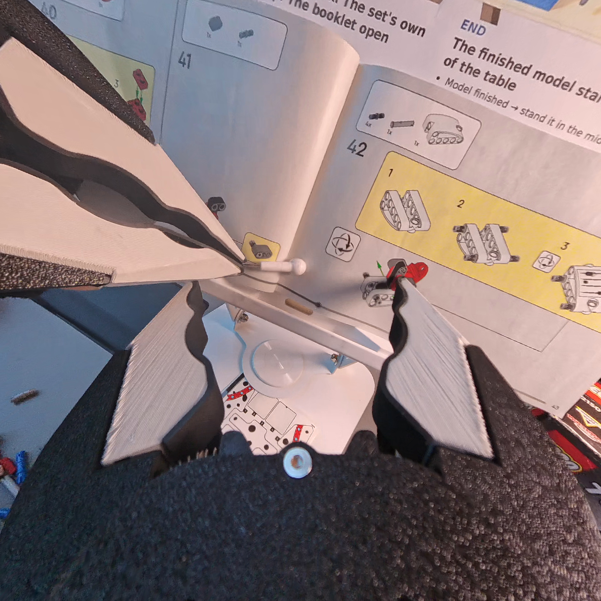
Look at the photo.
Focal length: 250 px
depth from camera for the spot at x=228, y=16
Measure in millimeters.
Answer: 118 mm
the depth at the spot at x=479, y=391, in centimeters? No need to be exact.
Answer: 7 cm
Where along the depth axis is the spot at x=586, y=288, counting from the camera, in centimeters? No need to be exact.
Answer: 13 cm
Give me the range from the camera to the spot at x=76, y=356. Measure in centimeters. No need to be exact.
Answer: 26 cm
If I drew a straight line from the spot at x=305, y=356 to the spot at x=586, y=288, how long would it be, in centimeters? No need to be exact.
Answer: 25 cm
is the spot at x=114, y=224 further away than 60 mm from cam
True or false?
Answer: True
